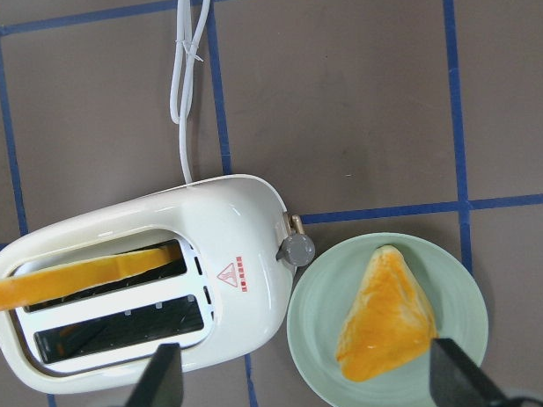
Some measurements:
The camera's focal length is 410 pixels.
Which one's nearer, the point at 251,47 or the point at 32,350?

point at 32,350

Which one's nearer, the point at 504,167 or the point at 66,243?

point at 66,243

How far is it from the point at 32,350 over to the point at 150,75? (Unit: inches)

11.1

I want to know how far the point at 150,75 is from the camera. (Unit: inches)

17.1

